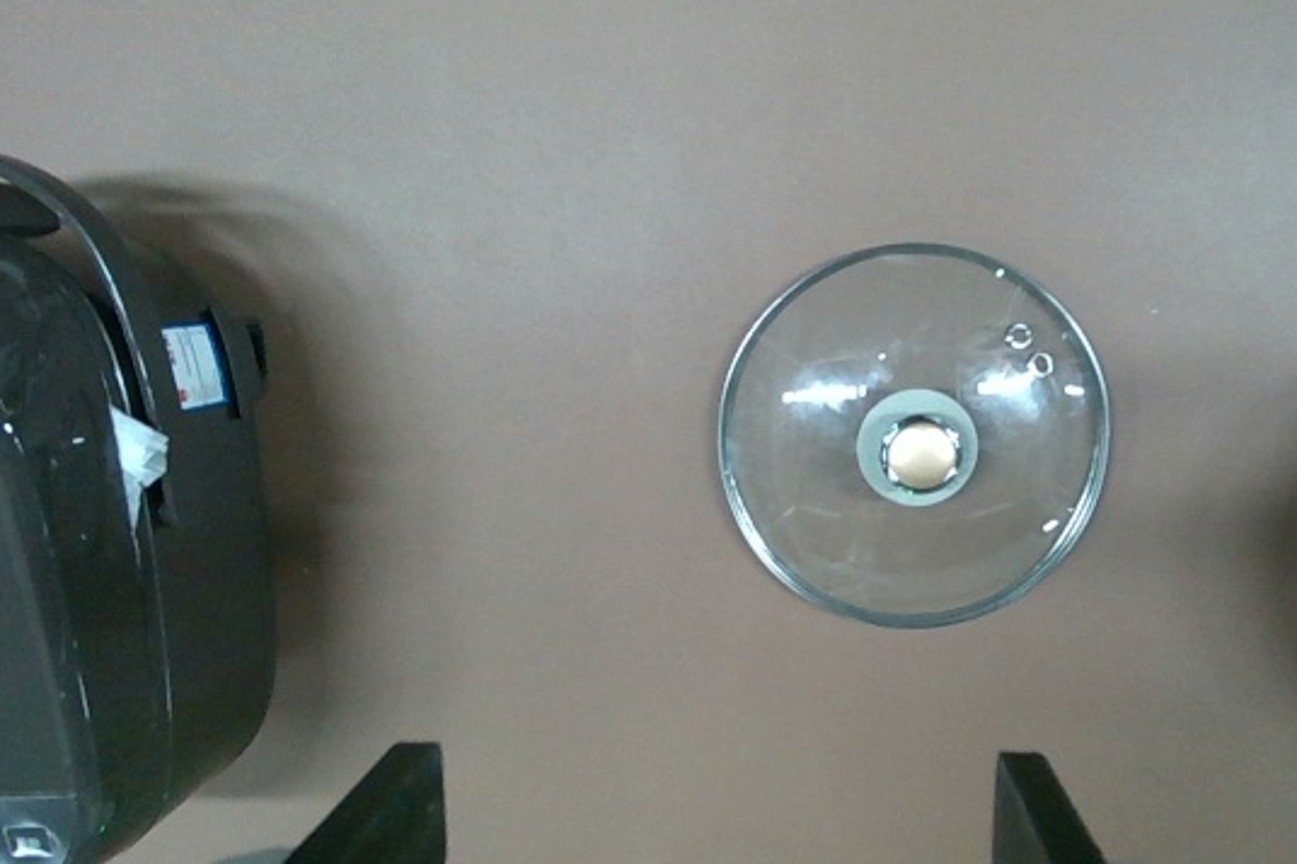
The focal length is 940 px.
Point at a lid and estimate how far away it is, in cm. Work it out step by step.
Location: (913, 415)
Opposite edges: (719, 435), (1109, 435)
Span in the image = 1109 − 719 = 390 px
Actual span ≈ 24.0 cm
Depth = focal length × actual span ÷ span in the image = 940 × 24.0 ÷ 390 = 57.8 cm
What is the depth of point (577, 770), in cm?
63.6
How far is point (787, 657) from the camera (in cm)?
61.5
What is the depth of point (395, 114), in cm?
56.7
